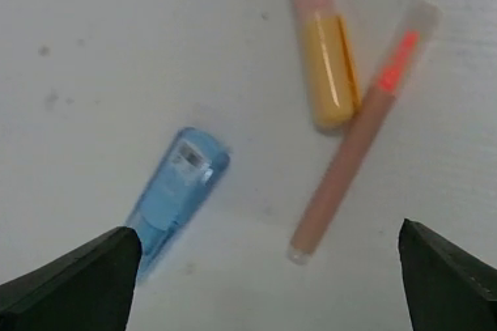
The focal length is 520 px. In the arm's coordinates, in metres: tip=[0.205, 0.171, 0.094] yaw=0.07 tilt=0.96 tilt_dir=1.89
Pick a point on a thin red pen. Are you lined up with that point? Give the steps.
Thin red pen: at (356, 158)
Going straight down, the gripper lands at: (337, 219)
Offset right in the image ~ 0.009 m
Offset up in the image ~ 0.025 m
Image right, in the arm's axes = (cos(yaw), sin(yaw)) = (cos(0.07), sin(0.07)) = (0.998, 0.070)
Image up, in the arm's axes = (-sin(yaw), cos(yaw)) = (-0.070, 0.998)
Move = offset right * image right + offset up * image up = 0.009 * (0.998, 0.070) + 0.025 * (-0.070, 0.998) = (0.007, 0.026) m
Target = tip + move = (0.205, 0.171) + (0.007, 0.026) = (0.212, 0.197) m
Distance to move = sqrt(0.007**2 + 0.026**2) = 0.027 m
Lined up (within 0.02 m)? 0.027 >= 0.02, so no
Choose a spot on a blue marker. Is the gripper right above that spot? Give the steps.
Blue marker: at (173, 191)
Going straight down, the gripper lands at: (337, 219)
Offset right in the image ~ -0.073 m
Offset up in the image ~ 0.013 m
Image right, in the arm's axes = (cos(yaw), sin(yaw)) = (cos(0.07), sin(0.07)) = (0.998, 0.070)
Image up, in the arm's axes = (-sin(yaw), cos(yaw)) = (-0.070, 0.998)
Move = offset right * image right + offset up * image up = -0.073 * (0.998, 0.070) + 0.013 * (-0.070, 0.998) = (-0.074, 0.008) m
Target = tip + move = (0.205, 0.171) + (-0.074, 0.008) = (0.131, 0.179) m
Distance to move = sqrt((-0.074)**2 + 0.008**2) = 0.074 m
Lined up (within 0.02 m)? 0.074 >= 0.02, so no
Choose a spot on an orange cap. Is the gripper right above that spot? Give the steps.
Orange cap: at (317, 62)
Going straight down, the gripper lands at: (337, 219)
Offset right in the image ~ -0.004 m
Offset up in the image ~ 0.064 m
Image right, in the arm's axes = (cos(yaw), sin(yaw)) = (cos(0.07), sin(0.07)) = (0.998, 0.070)
Image up, in the arm's axes = (-sin(yaw), cos(yaw)) = (-0.070, 0.998)
Move = offset right * image right + offset up * image up = -0.004 * (0.998, 0.070) + 0.064 * (-0.070, 0.998) = (-0.008, 0.064) m
Target = tip + move = (0.205, 0.171) + (-0.008, 0.064) = (0.197, 0.235) m
Distance to move = sqrt((-0.008)**2 + 0.064**2) = 0.064 m
Lined up (within 0.02 m)? 0.064 >= 0.02, so no
